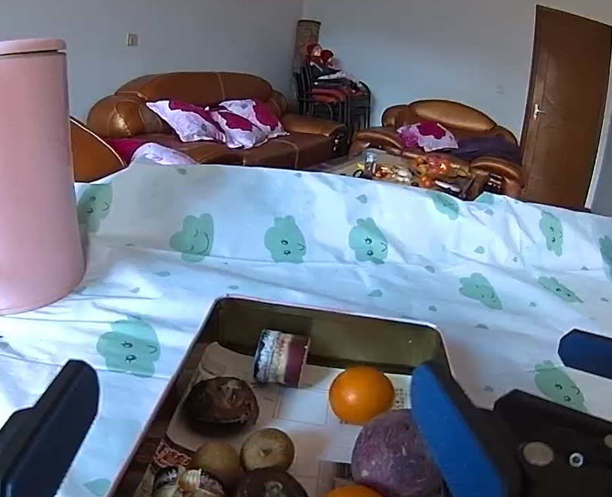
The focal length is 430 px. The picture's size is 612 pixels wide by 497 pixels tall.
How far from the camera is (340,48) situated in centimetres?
443.6

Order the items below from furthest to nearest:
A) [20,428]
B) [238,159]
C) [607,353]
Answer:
[238,159] > [607,353] > [20,428]

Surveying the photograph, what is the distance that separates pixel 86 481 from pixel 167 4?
10.877 ft

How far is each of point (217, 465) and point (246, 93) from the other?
11.603ft

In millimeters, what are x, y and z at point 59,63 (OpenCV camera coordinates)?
(-186, -146, 271)

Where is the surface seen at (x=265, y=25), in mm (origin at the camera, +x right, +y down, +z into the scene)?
(-349, -2222, 3879)

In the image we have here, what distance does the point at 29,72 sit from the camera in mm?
243

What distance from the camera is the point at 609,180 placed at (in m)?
3.469

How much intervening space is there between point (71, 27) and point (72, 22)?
0.103 ft

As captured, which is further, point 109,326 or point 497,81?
point 497,81

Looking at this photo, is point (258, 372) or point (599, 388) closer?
point (258, 372)

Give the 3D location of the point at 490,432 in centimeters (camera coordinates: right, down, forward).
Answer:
(4.1, 3.9, 8.1)

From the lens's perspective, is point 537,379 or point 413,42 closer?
point 537,379

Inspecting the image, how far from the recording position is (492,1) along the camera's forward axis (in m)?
3.630

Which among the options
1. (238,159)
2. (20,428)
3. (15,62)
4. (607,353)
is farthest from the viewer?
(238,159)

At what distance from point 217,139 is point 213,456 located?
98.97 inches

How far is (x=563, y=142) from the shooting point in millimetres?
3799

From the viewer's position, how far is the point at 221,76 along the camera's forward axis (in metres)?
3.198

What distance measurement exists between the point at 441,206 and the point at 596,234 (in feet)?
0.935

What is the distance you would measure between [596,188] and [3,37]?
16.935ft

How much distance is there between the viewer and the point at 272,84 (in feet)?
13.949

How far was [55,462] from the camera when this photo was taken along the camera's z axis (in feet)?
0.239

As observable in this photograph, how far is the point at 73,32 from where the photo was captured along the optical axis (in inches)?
82.75
